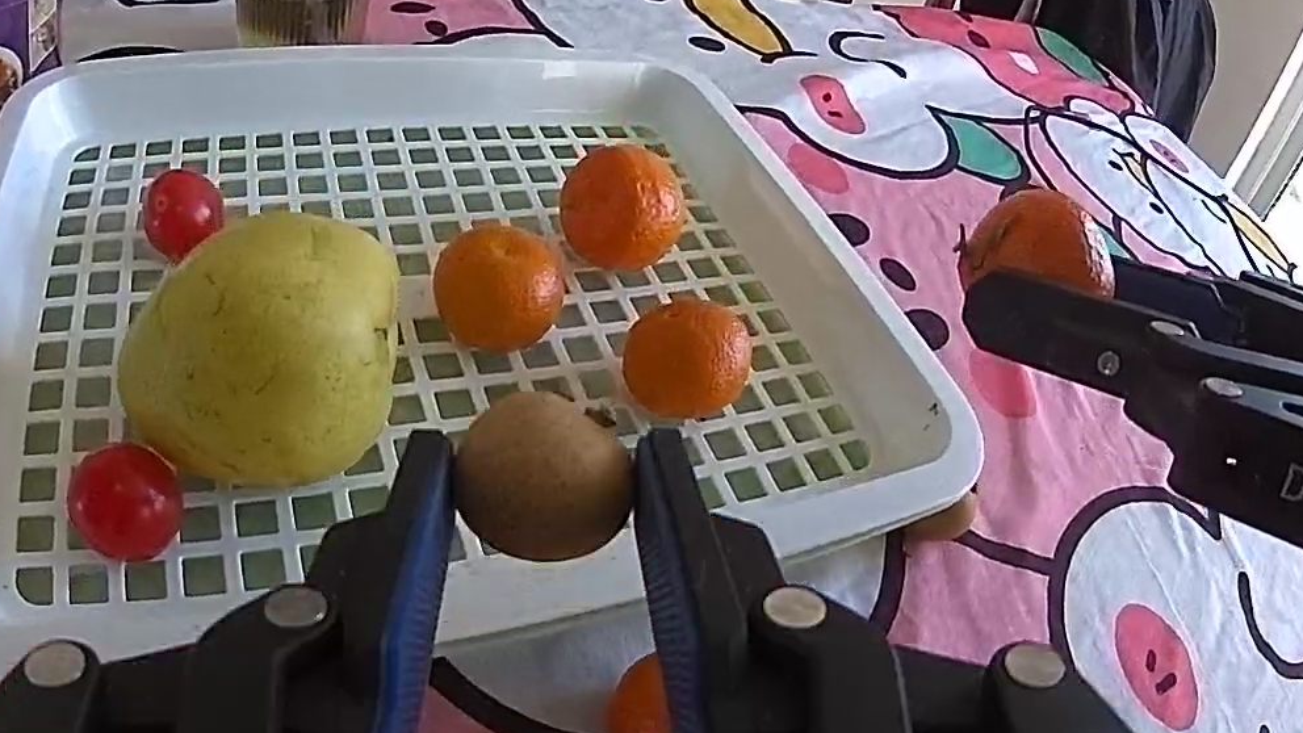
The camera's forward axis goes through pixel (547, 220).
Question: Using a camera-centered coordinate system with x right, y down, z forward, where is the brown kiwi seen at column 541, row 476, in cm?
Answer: (0.0, 3.3, 11.2)

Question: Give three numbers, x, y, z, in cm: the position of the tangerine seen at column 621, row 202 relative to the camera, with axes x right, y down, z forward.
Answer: (2.7, -1.5, 27.3)

